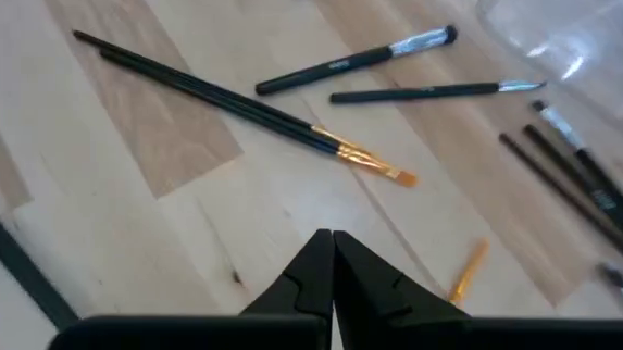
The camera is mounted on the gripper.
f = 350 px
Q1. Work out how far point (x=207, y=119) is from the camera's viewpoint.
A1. about 17.6cm

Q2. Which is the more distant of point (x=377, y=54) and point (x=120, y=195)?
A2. point (x=377, y=54)

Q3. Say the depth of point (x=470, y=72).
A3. about 22.0cm

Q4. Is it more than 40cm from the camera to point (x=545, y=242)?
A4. nope

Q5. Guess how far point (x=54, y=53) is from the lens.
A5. about 17.3cm

